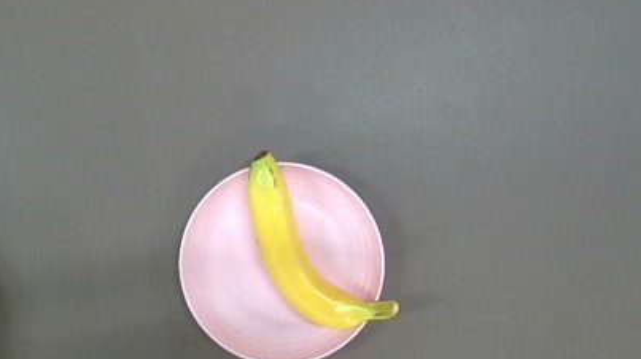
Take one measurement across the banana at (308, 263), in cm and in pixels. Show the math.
Real size: about 16.2 cm
Edge pixels: (248, 190), (359, 323)
Size in pixels = sqrt((359 - 248)^2 + (323 - 190)^2) = 173 px
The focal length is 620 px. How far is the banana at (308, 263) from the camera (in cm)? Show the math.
Distance from the camera = focal length * real size / size in pixels = 620 * 16.2 / 173 = 58.1 cm
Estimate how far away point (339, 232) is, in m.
0.60
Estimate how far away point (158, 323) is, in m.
0.62
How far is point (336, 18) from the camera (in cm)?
60.5
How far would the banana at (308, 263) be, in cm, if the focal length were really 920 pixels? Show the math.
Distance from the camera = focal length * real size / size in pixels = 920 * 16.2 / 173 = 86.2 cm
